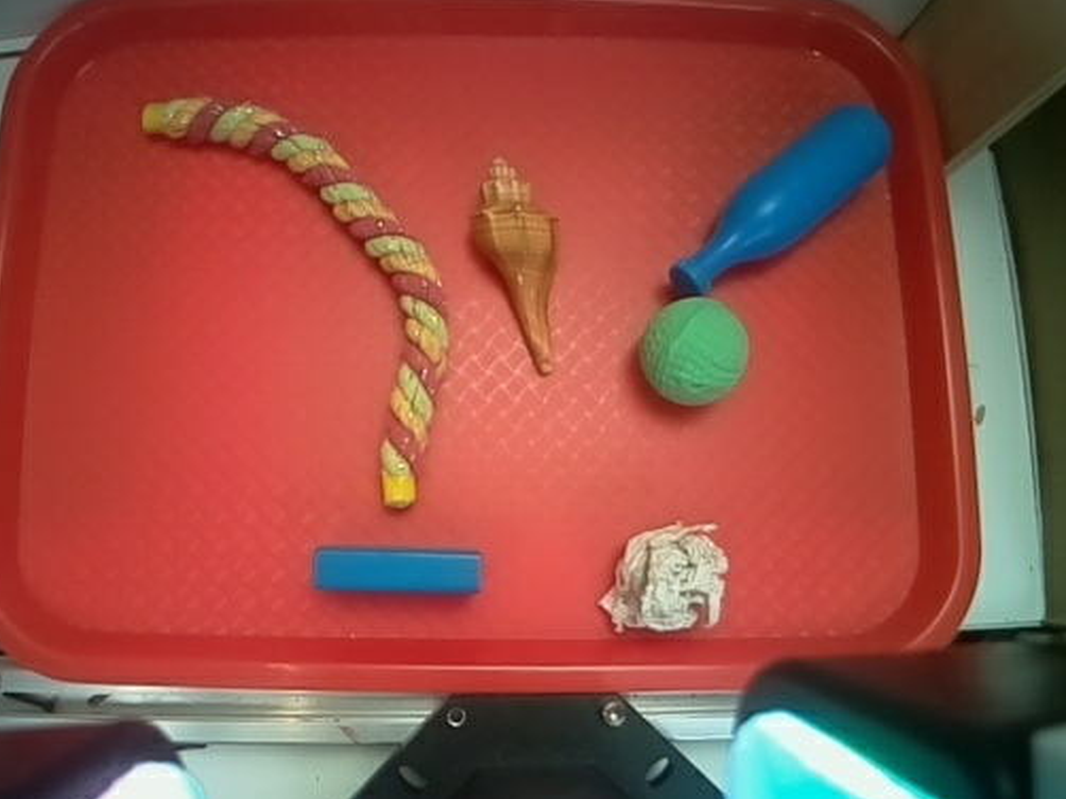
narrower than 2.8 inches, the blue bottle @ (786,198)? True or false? true
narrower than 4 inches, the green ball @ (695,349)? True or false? true
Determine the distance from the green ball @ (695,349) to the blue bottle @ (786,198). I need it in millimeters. 80 millimeters
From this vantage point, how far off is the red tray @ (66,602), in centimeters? 28.3 centimeters
